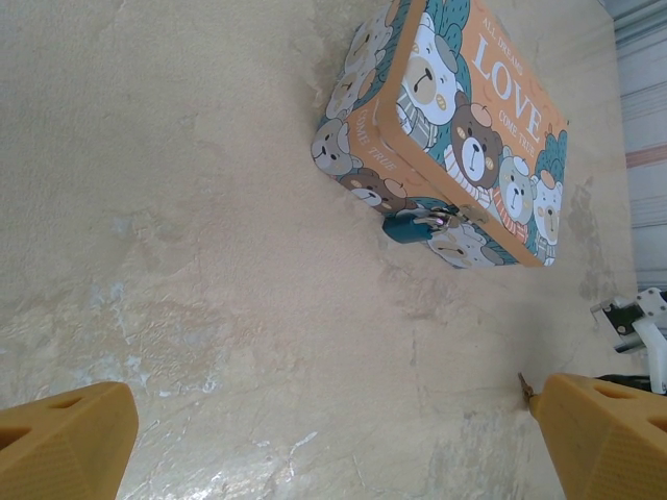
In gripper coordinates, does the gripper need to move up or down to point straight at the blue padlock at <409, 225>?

down

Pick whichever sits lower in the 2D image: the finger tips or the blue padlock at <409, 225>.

the finger tips

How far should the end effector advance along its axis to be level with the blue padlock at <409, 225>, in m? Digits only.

0.179

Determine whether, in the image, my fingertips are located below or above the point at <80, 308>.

below

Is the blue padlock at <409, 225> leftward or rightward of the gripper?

right

